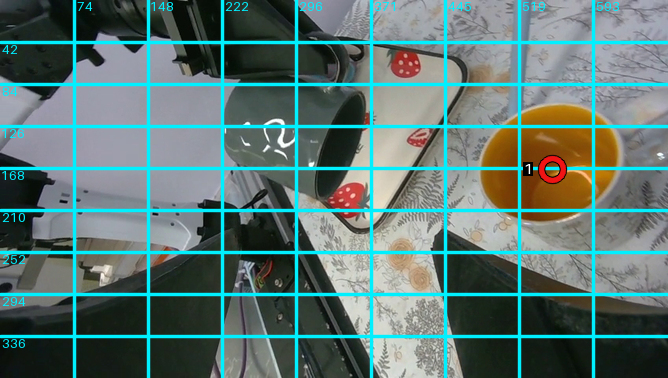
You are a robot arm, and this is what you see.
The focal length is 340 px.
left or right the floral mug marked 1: Right.
